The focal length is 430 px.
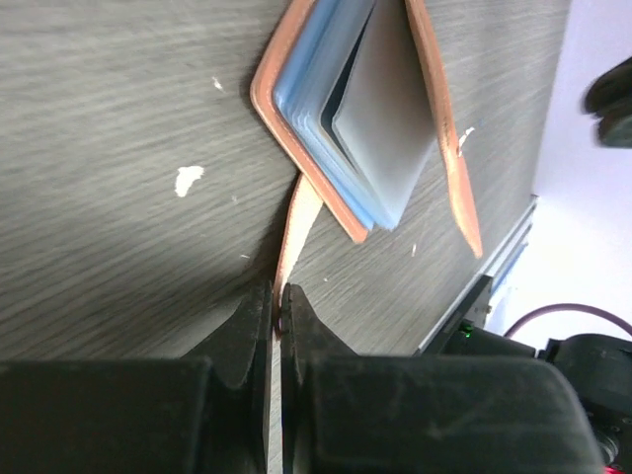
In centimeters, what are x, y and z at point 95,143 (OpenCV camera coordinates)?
(-5.0, -2.1, 9.2)

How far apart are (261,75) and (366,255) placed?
0.12m

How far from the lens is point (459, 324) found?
0.38 metres

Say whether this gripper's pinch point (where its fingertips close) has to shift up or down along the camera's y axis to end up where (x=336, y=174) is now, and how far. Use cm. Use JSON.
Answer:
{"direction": "up", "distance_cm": 4.2}

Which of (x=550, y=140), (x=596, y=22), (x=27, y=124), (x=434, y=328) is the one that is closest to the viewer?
(x=27, y=124)

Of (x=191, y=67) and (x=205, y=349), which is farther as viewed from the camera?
(x=191, y=67)

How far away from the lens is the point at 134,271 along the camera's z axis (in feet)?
0.36

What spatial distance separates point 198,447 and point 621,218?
636mm

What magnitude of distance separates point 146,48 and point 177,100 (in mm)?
14

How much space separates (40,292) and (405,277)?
0.22m

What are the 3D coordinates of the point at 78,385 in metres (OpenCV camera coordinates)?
(-0.018, 0.012, 0.031)

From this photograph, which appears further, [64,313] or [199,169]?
[199,169]

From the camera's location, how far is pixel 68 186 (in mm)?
89

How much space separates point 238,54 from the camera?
11.9 cm

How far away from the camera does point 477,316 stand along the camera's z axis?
1.405 ft

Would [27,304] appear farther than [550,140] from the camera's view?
No

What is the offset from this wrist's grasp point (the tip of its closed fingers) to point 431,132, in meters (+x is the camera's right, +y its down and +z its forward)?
(0.071, -0.070, 0.068)

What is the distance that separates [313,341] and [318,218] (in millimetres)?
87

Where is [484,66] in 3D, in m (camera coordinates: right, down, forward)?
(0.111, -0.113, 0.292)

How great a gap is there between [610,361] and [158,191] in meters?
0.34

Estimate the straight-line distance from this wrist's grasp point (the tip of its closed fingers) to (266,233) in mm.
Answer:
20

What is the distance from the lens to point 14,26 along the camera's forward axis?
0.07m

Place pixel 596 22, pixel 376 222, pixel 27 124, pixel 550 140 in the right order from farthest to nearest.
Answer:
pixel 550 140 → pixel 596 22 → pixel 376 222 → pixel 27 124

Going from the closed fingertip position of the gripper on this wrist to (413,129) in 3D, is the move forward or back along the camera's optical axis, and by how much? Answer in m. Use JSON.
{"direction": "forward", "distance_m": 0.051}

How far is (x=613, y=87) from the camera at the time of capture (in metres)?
0.14

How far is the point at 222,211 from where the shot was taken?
5.10 inches

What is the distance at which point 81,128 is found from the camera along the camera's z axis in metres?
0.09
